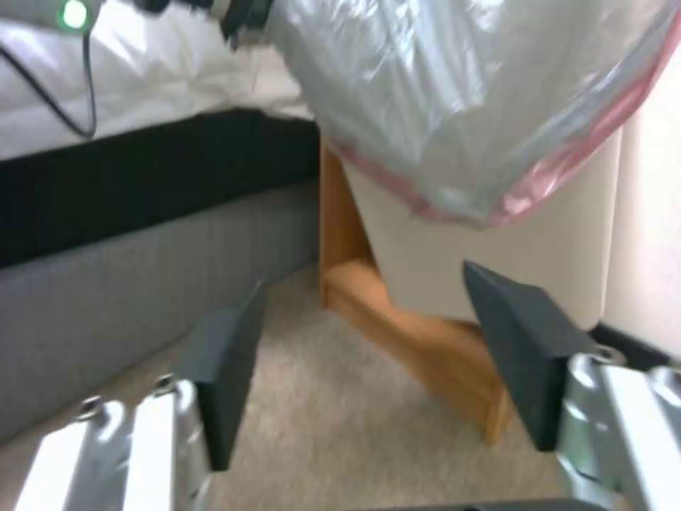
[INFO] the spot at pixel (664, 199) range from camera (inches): 21.8
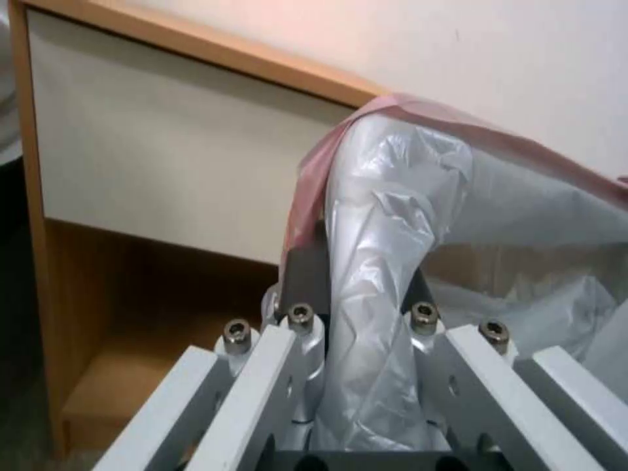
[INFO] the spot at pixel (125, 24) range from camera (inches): 10.1
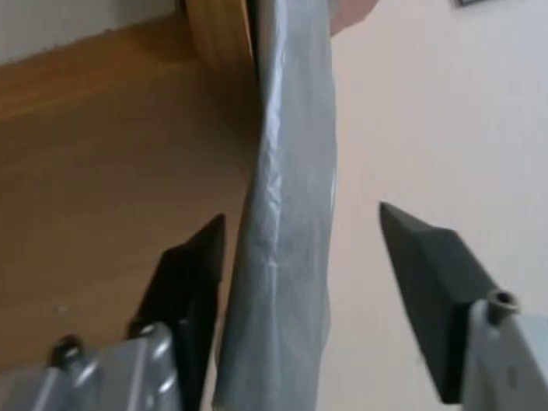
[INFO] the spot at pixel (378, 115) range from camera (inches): 16.9
